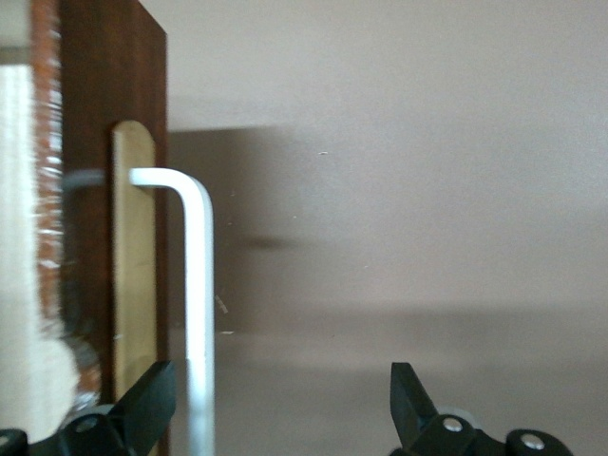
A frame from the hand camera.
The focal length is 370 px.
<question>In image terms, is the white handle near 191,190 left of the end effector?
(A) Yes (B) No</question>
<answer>A</answer>
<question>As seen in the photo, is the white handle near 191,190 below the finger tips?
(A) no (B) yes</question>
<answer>A</answer>
